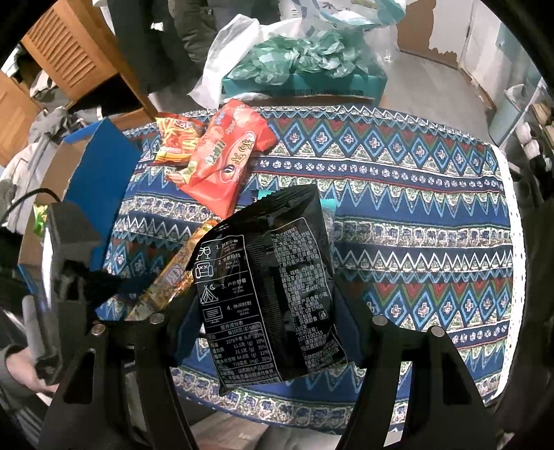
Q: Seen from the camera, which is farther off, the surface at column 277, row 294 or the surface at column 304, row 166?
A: surface at column 304, row 166
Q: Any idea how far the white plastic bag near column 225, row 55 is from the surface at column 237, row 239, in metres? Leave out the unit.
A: 0.449
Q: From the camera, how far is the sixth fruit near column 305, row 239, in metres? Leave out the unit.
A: Can't see any sixth fruit.
